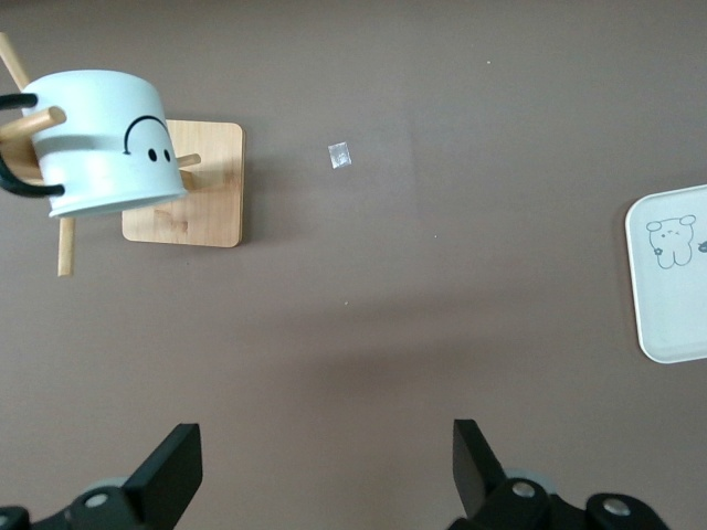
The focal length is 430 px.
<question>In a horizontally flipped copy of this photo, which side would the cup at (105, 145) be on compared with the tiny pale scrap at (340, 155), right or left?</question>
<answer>right</answer>
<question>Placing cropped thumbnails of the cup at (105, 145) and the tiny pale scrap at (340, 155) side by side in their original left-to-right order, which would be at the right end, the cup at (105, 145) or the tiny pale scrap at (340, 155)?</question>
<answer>the tiny pale scrap</answer>
